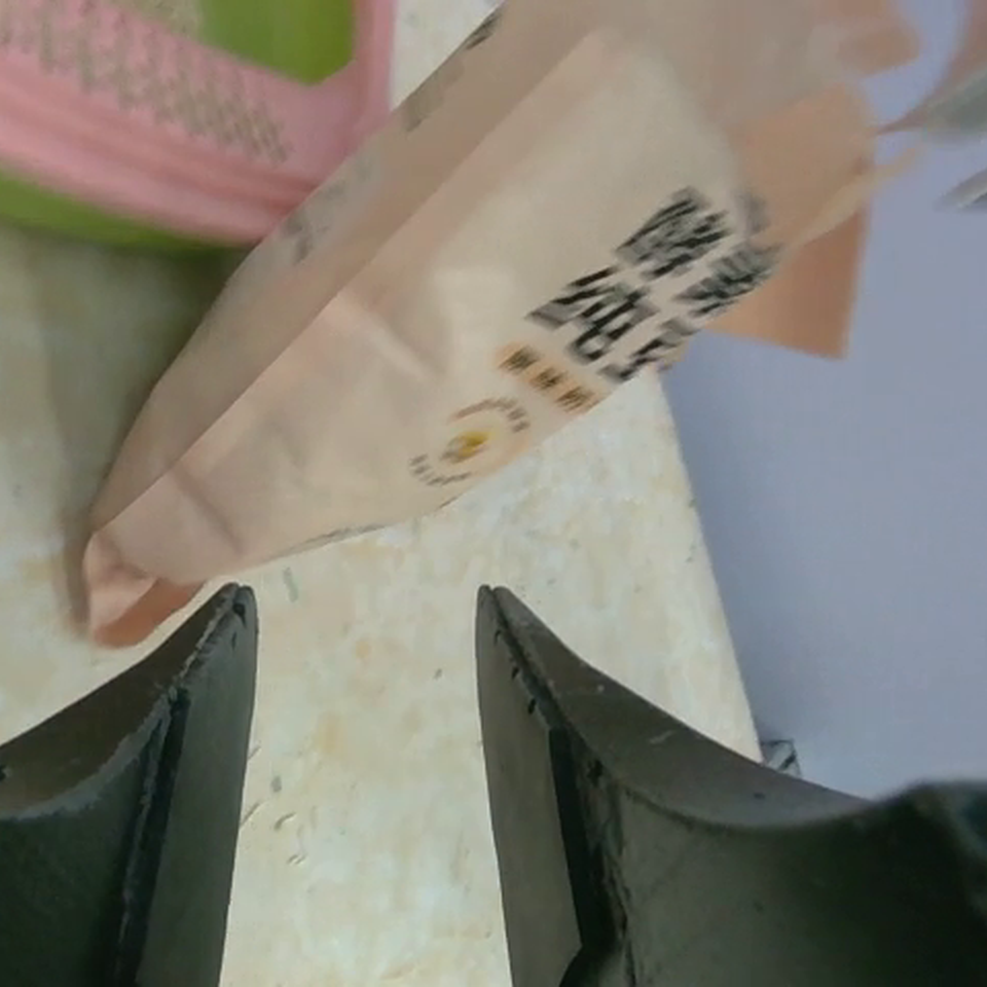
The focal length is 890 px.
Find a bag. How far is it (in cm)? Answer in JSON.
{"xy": [615, 169], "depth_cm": 21.8}
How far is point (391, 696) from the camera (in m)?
0.443
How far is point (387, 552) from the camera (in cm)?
46.8
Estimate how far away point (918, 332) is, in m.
0.789
